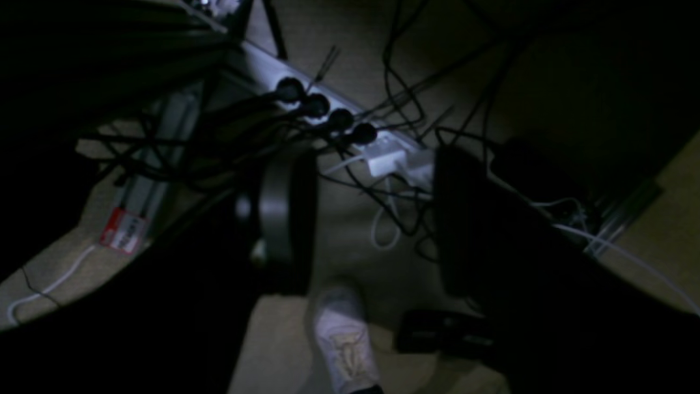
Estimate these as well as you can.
What's the distance to the shoe seen at (344, 342) from the camera position?
(a) 0.703 m (b) 0.146 m (c) 0.320 m (d) 1.543 m
a
Is the surface at (450, 41) or is the surface at (376, 308) the farther one from the camera?
(a) the surface at (450, 41) (b) the surface at (376, 308)
b
Give me the depth of the surface at (428, 299).
(a) 0.793 m (b) 0.371 m
a
Work out how far the surface at (679, 221) is from the camera's viewpoint.
(a) 0.742 m (b) 1.584 m
a
What's the depth of the surface at (42, 294) in this frame?
(a) 5.073 m (b) 2.592 m (c) 1.324 m (d) 0.676 m
d
How far away from the viewer does the surface at (620, 53) sit?
(a) 0.571 m (b) 0.382 m (c) 0.853 m (d) 0.256 m
a
